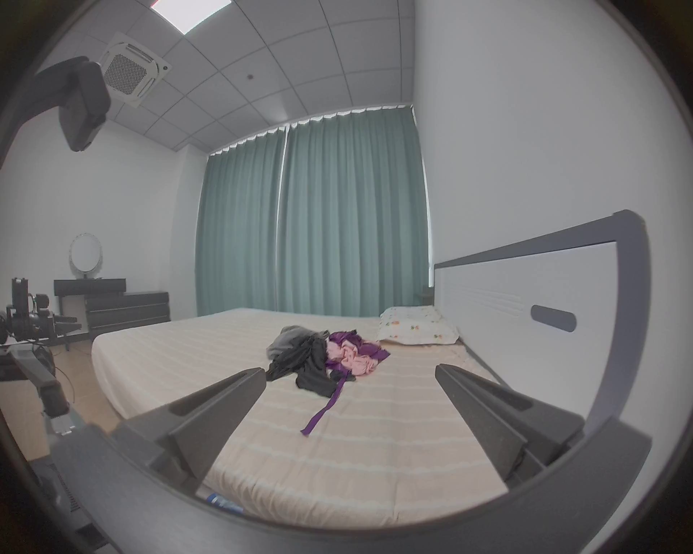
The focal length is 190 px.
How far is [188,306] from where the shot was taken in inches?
95.07

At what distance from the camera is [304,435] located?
1.116ft

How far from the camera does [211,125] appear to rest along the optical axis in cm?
182.1

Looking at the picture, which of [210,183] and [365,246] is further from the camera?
[210,183]

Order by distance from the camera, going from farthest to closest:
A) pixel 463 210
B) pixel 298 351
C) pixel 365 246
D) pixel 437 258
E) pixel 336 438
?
pixel 365 246
pixel 437 258
pixel 463 210
pixel 298 351
pixel 336 438

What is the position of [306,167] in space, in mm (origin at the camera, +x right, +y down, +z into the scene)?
(-478, -1336, 2063)

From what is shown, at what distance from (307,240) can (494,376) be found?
1.989 metres

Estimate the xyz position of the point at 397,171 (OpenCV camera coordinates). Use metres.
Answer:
(0.566, -1.157, 1.833)

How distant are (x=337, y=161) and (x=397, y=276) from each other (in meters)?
1.496

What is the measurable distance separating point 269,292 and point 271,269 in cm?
27.9

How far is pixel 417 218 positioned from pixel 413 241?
0.247m

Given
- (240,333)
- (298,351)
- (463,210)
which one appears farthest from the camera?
(240,333)

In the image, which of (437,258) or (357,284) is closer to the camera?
(437,258)

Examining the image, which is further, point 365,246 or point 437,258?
point 365,246

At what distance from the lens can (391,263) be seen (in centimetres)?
188.0

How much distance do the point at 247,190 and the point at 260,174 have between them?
0.287 m

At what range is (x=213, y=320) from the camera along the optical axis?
1.307 metres

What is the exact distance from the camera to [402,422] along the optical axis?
0.378 m

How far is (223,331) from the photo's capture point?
1.046m

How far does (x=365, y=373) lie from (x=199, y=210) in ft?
11.224

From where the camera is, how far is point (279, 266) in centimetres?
214.8

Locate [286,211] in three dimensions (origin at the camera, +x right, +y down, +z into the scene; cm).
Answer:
(-72.0, -79.7, 212.7)

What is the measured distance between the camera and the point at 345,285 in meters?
1.980
